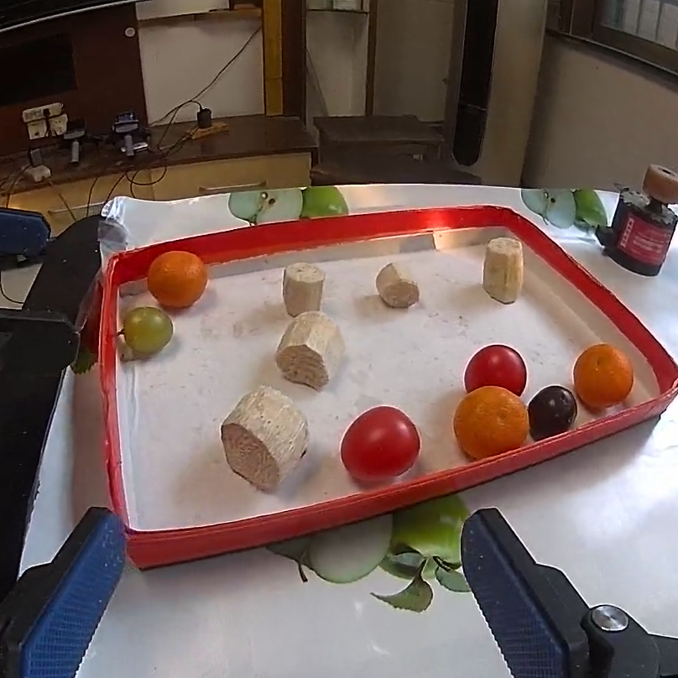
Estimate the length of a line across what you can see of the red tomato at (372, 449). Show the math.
True span ≈ 3.4 cm
Endpoints: (346, 467), (412, 423)
Apparent span = √((412 − 346)² + (467 − 423)²) = 79 px
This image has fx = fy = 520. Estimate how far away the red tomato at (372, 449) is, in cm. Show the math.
Depth = focal length × true span ÷ apparent span = 520 × 3.4 ÷ 79 = 22.4 cm
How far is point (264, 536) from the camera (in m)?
0.19
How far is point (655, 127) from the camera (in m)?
1.25
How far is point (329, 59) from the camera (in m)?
1.84
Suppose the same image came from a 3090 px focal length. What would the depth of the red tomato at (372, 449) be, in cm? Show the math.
Depth = focal length × true span ÷ apparent span = 3090 × 3.4 ÷ 79 = 133.0 cm
